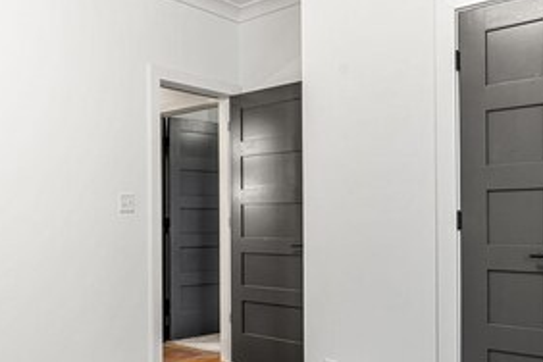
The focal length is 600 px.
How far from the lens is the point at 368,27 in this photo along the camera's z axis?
3.56 m

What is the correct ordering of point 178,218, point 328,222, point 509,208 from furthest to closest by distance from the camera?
1. point 178,218
2. point 328,222
3. point 509,208

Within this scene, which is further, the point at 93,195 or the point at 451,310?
the point at 93,195

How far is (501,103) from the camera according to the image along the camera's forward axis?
3128mm

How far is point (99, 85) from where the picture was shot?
390cm

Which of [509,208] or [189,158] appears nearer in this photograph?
[509,208]

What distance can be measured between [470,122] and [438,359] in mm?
1211

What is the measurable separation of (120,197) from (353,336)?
1.76 meters

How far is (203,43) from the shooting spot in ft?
15.5

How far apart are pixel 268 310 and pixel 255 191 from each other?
3.07 feet

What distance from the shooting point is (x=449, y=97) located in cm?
324

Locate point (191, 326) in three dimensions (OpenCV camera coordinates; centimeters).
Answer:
(-82, 148, 593)

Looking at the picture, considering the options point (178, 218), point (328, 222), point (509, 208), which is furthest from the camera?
point (178, 218)

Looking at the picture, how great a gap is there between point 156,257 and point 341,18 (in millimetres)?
2006

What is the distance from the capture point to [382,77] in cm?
349

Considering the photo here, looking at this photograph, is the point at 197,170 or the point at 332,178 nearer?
the point at 332,178

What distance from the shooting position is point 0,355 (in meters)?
3.18

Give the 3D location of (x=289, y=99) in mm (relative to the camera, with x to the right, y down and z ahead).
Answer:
(107, -598, 4568)

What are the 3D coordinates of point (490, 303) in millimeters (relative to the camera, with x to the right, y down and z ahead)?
(1046, 610, 3125)

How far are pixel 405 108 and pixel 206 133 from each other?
312 centimetres

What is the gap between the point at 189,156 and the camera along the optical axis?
5.98 m

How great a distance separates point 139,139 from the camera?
4159 mm

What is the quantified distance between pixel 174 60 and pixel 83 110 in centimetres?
95
